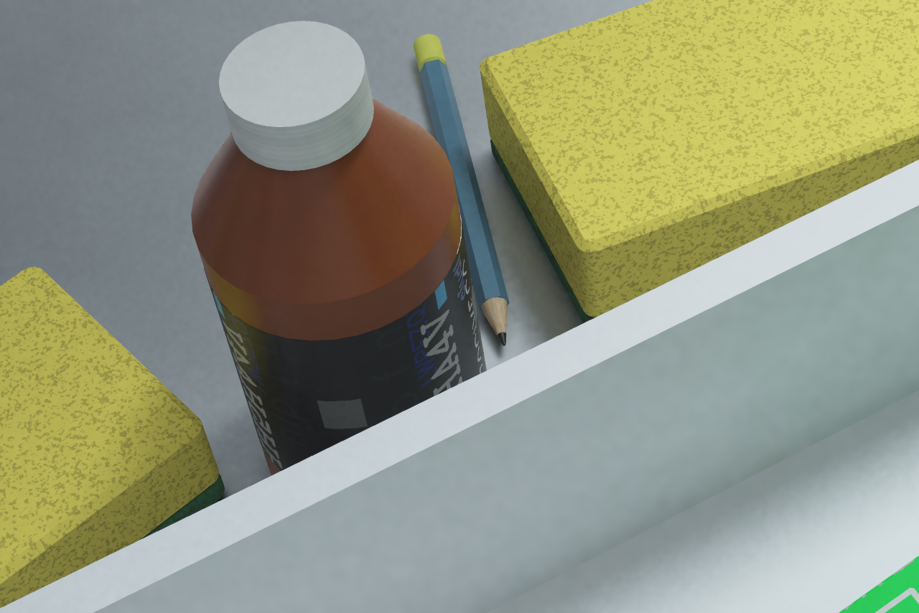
Do you think the pencil seen at (465, 183) or the surface at (299, 381) is closer to the camera? Answer in JSON.
Answer: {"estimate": "surface at (299, 381)"}
How much distance separates the camera from the bottle seen at (330, 246)? Measure in m. A rough figure will do. Answer in JSON.
Answer: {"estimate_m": 0.44}
Please tell me the depth of the surface at (265, 21) as seen from the camera. Measure in m. A rough figure will do. Answer in JSON.
Answer: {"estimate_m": 0.63}
How far does the camera sit from the surface at (329, 93)? Measure in m. A rough figure will do. Answer in JSON.
Answer: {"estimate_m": 0.43}
